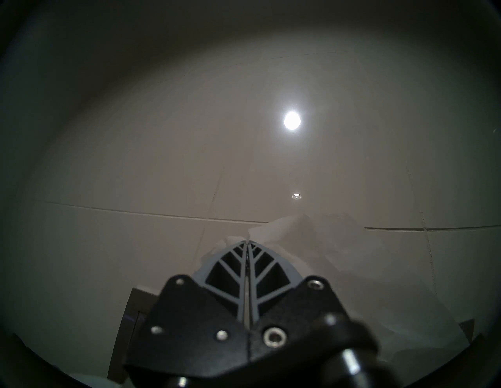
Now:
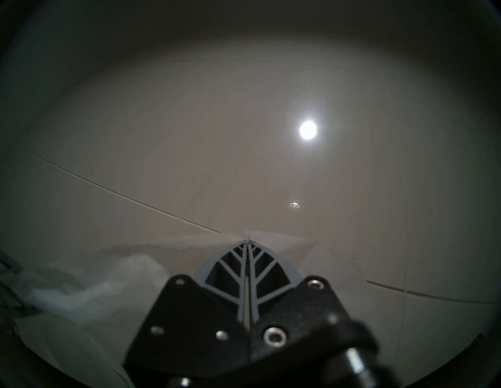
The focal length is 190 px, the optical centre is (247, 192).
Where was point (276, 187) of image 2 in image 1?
[284, 171]
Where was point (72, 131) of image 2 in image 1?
[71, 171]
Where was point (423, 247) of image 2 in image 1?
[427, 189]
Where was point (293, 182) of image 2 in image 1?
[298, 163]
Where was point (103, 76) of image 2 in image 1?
[86, 115]
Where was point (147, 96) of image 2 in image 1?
[137, 122]
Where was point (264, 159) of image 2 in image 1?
[266, 150]
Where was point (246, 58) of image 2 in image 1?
[220, 67]
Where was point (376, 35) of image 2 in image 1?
[333, 17]
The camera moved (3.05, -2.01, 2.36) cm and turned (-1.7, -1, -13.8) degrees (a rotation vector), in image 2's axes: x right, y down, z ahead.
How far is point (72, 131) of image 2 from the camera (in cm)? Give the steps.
In image 1: (71, 171)
Lens distortion: too large to triangulate
Depth by eye ≈ 48.2 cm
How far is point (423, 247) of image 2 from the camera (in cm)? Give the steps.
In image 1: (427, 189)
Lens distortion: too large to triangulate
Depth by eye ≈ 20.5 cm
